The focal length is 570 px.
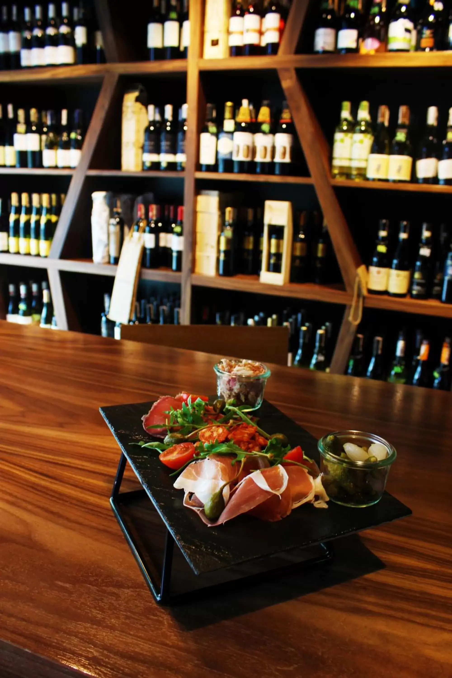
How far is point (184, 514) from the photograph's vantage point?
1.88 feet

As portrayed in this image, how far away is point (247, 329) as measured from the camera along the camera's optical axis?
1.56 meters

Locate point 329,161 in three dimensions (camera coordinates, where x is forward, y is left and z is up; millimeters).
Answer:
(2238, -407, 698)

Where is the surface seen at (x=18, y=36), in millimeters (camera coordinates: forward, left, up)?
(2746, 997, 1458)

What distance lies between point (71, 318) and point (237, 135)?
1221mm

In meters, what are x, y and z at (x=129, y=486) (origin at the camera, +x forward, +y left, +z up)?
(0.78, 0.13, -0.20)

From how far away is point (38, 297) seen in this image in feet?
10.2

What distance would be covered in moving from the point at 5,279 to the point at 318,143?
184 centimetres

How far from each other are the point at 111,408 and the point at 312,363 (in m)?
1.65

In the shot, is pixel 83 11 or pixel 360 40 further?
pixel 83 11

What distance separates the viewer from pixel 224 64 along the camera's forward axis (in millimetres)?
2186

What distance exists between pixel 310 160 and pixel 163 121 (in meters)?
0.76

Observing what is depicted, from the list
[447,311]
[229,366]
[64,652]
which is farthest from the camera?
[447,311]

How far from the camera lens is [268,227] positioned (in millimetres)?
2281

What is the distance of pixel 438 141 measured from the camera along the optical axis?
221cm

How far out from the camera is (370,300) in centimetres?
211

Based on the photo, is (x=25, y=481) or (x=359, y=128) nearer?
(x=25, y=481)

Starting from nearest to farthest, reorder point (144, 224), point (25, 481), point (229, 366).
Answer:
1. point (25, 481)
2. point (229, 366)
3. point (144, 224)

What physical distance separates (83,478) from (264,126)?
181 cm

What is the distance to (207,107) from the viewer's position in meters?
2.31

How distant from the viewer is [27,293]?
309cm

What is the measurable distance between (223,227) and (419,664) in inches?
79.7

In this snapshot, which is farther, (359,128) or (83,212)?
(83,212)
